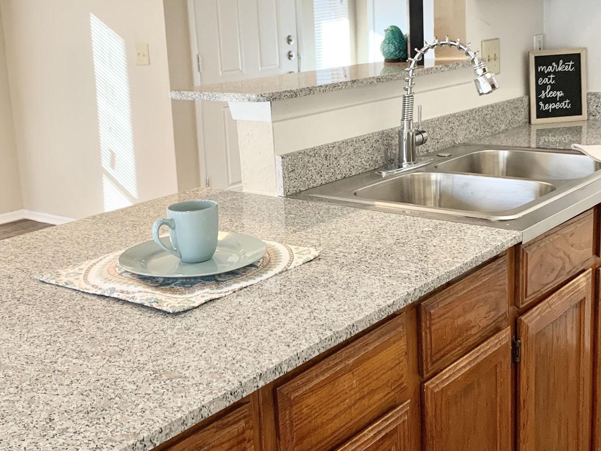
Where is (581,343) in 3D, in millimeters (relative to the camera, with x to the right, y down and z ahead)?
(667, 277, 1990)

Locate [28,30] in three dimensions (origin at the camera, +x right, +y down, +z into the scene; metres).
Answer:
(-1.77, -1.26, 5.19)

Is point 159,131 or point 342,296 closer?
point 342,296

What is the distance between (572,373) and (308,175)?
30.6 inches

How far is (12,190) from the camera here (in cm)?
555

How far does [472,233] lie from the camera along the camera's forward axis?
1.59 m

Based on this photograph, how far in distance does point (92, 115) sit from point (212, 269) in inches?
152

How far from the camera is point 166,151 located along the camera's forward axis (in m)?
4.53

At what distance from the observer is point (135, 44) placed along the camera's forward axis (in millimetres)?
4532

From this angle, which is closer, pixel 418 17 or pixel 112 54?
pixel 418 17

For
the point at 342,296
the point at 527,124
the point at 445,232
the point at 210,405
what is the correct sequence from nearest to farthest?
the point at 210,405, the point at 342,296, the point at 445,232, the point at 527,124

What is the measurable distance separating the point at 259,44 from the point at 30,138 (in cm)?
174

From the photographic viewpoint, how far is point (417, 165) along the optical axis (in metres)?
2.25

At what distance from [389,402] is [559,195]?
2.41 ft

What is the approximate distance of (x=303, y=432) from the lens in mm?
1188

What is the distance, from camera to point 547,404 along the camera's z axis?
1.86 metres

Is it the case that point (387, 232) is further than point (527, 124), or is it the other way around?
point (527, 124)

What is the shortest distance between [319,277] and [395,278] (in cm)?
13

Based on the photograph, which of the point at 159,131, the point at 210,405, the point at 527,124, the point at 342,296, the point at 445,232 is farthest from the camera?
the point at 159,131

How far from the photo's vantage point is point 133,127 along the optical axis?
4.69 metres

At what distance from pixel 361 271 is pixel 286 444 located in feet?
1.13

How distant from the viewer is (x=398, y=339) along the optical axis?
1357 millimetres

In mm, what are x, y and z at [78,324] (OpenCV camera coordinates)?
(-324, 144, 1191)
